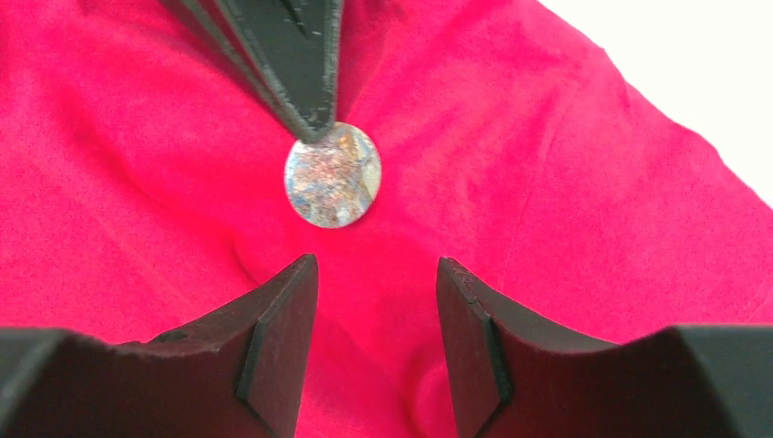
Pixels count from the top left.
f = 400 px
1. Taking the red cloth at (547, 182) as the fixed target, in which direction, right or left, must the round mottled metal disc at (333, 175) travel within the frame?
Right.
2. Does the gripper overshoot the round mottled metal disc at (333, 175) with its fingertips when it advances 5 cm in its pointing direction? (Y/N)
Y.
